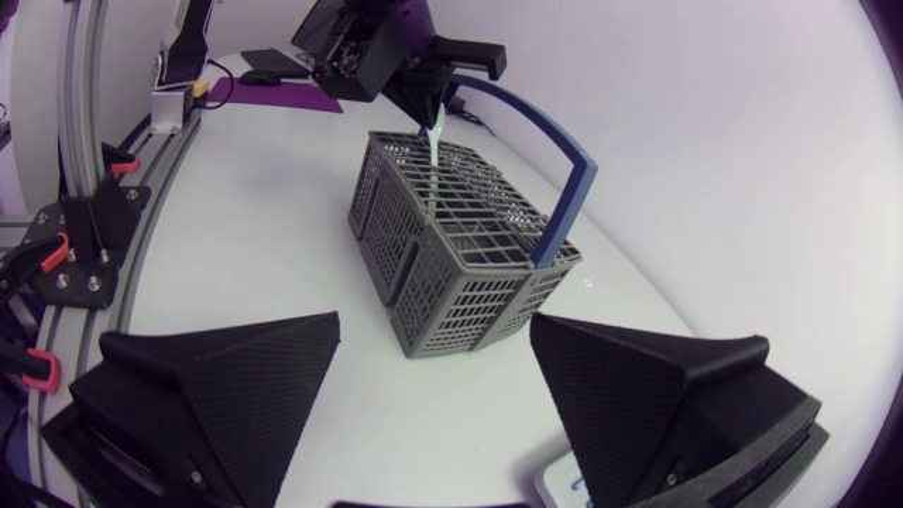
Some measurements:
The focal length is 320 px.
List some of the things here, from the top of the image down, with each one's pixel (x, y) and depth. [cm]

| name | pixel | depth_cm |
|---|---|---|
| black keyboard | [273, 61] | 90.6 |
| black computer mouse | [258, 76] | 68.5 |
| purple mat | [285, 95] | 70.4 |
| gray plastic cutlery basket | [460, 260] | 21.1 |
| white plastic object | [560, 484] | 20.2 |

